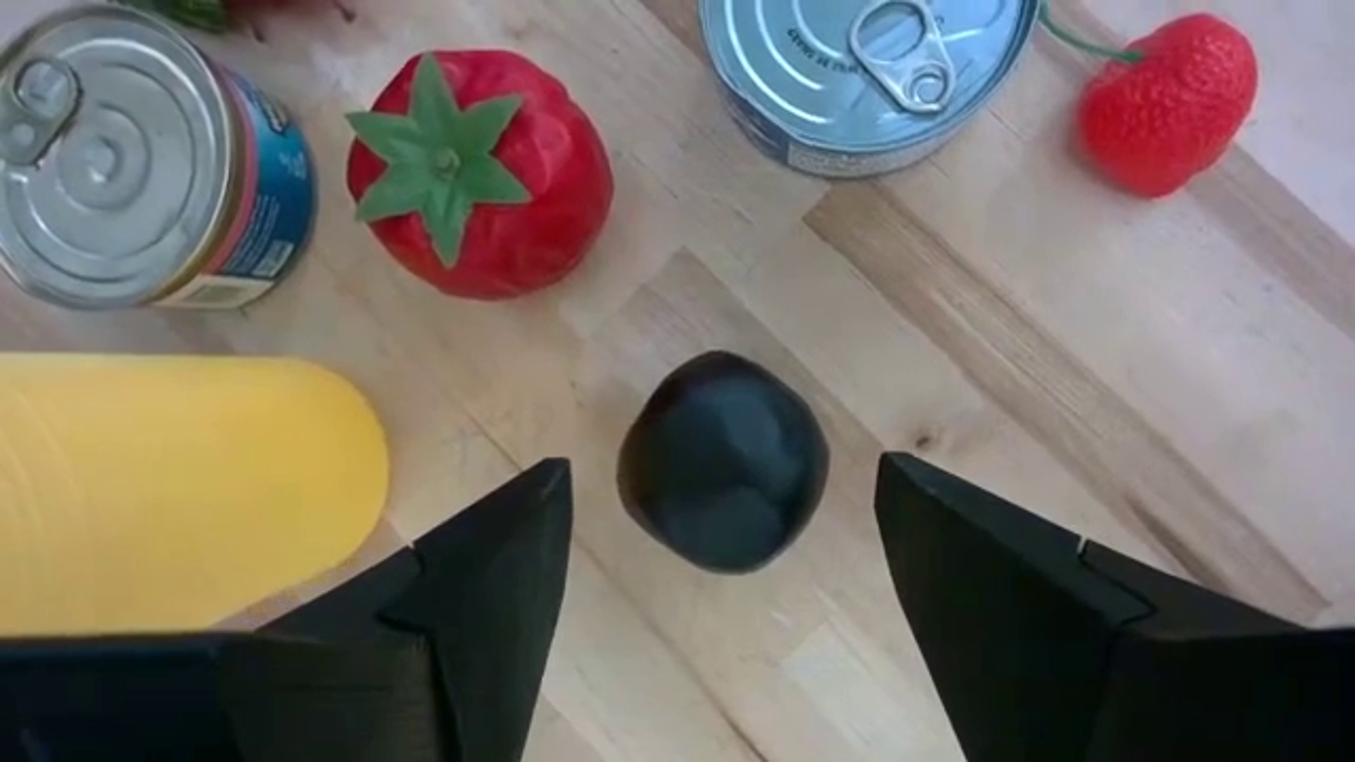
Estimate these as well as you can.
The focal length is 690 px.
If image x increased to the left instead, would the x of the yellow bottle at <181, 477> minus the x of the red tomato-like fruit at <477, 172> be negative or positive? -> positive
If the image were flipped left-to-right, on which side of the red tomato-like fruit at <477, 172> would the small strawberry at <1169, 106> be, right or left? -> left
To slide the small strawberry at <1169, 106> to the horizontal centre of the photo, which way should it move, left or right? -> left
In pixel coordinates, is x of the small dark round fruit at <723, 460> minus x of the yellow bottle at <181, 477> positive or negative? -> positive
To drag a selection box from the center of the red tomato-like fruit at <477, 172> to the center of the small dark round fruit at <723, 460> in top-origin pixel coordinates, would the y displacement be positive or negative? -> positive
